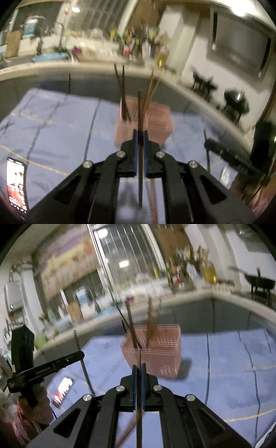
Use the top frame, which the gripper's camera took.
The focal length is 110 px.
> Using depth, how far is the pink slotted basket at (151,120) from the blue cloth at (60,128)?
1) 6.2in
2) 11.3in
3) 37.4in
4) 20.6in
2)
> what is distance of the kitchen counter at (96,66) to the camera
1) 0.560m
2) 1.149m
1)
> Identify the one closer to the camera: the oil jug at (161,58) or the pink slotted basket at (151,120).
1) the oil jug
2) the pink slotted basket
2)
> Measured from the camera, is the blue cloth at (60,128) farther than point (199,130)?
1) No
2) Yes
1)
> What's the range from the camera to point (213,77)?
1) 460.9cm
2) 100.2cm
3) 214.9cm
2)
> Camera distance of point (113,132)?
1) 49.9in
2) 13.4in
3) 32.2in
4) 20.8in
2)
